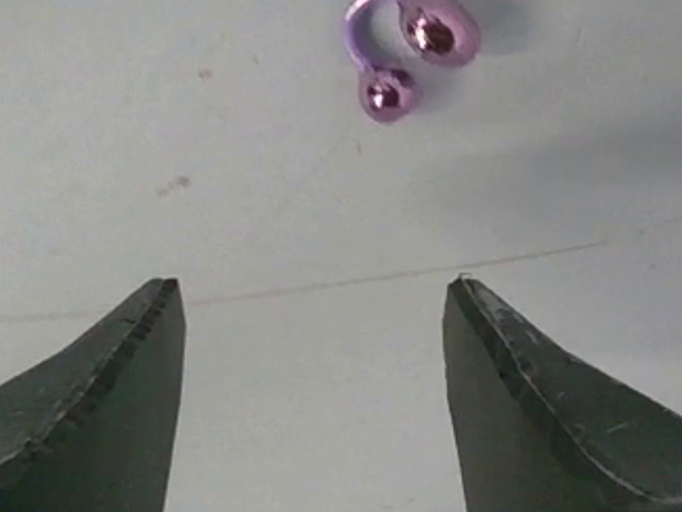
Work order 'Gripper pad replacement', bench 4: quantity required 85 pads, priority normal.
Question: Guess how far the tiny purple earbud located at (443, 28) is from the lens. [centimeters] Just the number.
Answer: 18.8

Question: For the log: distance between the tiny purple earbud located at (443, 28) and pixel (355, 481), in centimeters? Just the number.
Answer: 12.0

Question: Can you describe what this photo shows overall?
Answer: Two dark gripper fingers reach in from the lower corners over a pale, lightly marked surface. Near the top edge is a shiny pinkish-purple object with a curved band and rounded ends, partly cut off by the frame. A thin faint line runs across the surface.

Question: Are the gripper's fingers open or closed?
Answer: Open

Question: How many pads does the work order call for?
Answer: The work order calls for 85 pads.

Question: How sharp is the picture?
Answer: Somewhat soft and grainy

